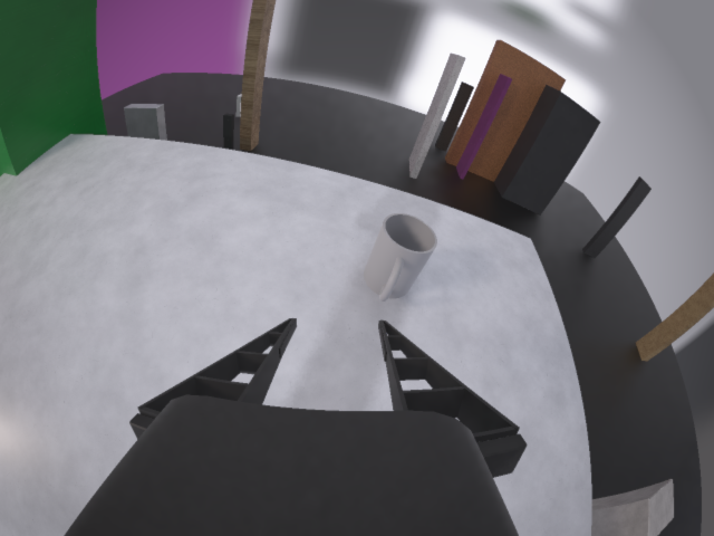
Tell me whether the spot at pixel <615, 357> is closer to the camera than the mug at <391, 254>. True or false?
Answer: false
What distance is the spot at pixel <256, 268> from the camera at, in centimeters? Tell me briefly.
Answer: The distance from the camera to the spot at pixel <256, 268> is 35 centimeters.
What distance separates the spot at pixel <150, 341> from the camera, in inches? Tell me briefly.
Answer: Measured from the camera, the spot at pixel <150, 341> is 10 inches away.
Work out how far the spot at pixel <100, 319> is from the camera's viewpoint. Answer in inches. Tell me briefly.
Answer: The spot at pixel <100, 319> sits 9 inches from the camera.
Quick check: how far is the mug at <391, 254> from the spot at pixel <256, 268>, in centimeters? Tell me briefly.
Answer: The Euclidean distance from the mug at <391, 254> to the spot at pixel <256, 268> measures 18 centimeters.
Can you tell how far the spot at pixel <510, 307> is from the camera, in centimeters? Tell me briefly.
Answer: Seen from the camera, the spot at pixel <510, 307> lies at a depth of 42 centimeters.
